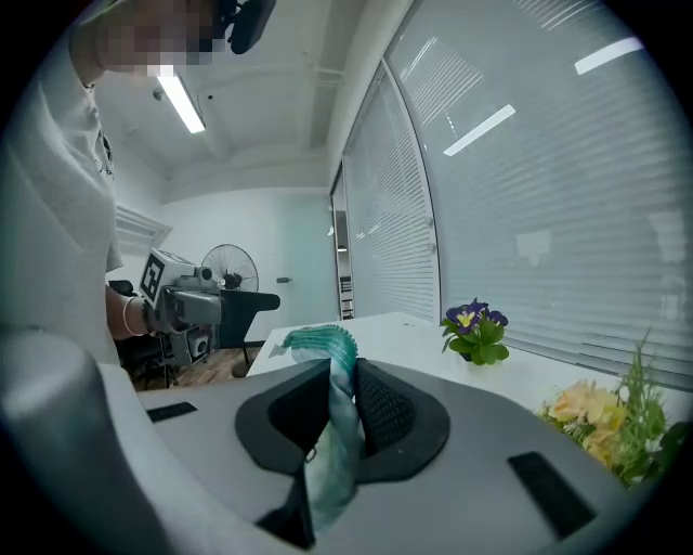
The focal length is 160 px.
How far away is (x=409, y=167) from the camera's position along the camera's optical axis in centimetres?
61.6

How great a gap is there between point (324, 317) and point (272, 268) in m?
1.036

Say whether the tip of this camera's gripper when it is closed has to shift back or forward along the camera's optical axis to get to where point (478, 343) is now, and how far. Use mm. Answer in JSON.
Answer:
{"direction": "forward", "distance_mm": 70}

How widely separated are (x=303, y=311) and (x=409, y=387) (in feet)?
7.790

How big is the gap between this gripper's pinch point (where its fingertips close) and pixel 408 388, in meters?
0.056

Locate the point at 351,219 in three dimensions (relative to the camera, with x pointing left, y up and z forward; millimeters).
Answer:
(-24, 573, 1494)

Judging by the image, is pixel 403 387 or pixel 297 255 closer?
pixel 403 387

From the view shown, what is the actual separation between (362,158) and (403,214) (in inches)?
29.80

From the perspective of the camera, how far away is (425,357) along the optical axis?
338 mm

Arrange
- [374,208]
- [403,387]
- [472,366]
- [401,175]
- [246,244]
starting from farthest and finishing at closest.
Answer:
1. [246,244]
2. [374,208]
3. [401,175]
4. [472,366]
5. [403,387]

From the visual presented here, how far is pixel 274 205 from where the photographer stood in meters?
2.213

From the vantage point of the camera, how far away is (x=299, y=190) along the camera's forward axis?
2306 mm

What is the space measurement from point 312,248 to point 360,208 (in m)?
1.260

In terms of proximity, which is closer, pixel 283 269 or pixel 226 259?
pixel 226 259

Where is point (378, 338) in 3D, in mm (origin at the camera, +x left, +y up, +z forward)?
(-91, -180, 483)

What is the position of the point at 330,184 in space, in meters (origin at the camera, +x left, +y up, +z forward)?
(0.266, 1.405, 2.210)

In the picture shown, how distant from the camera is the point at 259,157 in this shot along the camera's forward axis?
84.41 inches

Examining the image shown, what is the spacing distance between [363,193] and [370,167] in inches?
8.15

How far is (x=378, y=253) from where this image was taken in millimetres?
1008

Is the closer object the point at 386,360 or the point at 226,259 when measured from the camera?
the point at 386,360

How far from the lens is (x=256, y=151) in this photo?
2.125 m

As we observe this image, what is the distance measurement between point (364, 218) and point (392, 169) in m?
0.461

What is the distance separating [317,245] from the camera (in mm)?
2367

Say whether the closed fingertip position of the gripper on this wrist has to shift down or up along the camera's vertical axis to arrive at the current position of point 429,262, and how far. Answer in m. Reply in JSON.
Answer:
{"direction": "up", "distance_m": 0.118}

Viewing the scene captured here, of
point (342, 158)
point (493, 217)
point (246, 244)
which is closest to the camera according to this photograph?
point (493, 217)

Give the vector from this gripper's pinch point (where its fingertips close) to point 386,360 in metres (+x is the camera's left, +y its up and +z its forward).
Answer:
(-0.092, -0.131, 0.242)

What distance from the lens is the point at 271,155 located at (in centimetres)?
219.4
